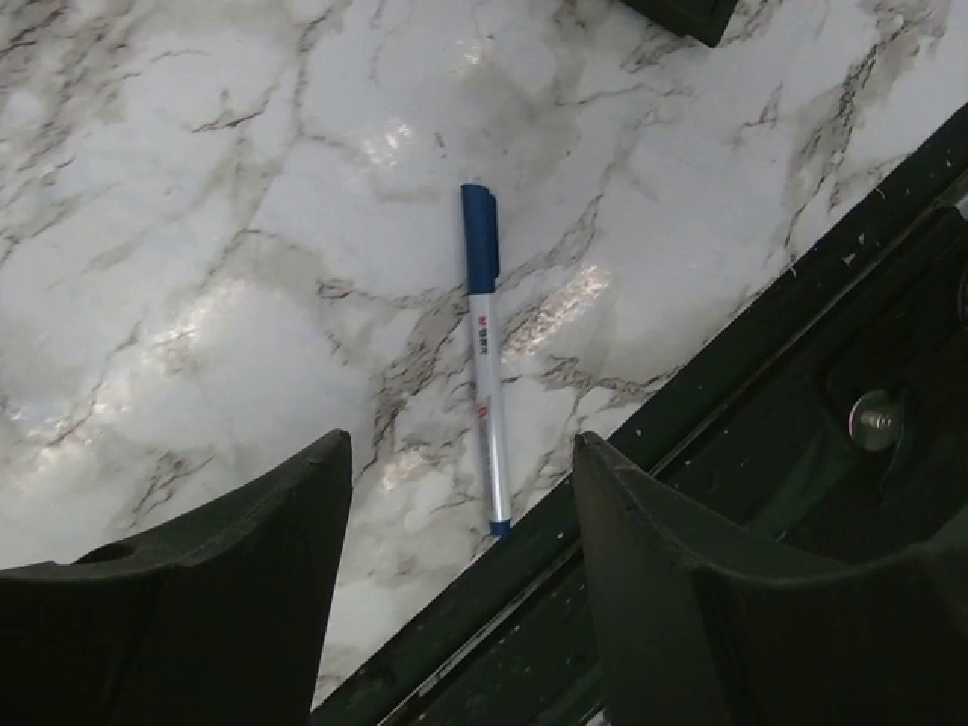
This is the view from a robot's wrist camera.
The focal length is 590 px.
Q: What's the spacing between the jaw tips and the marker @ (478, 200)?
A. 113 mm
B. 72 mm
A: A
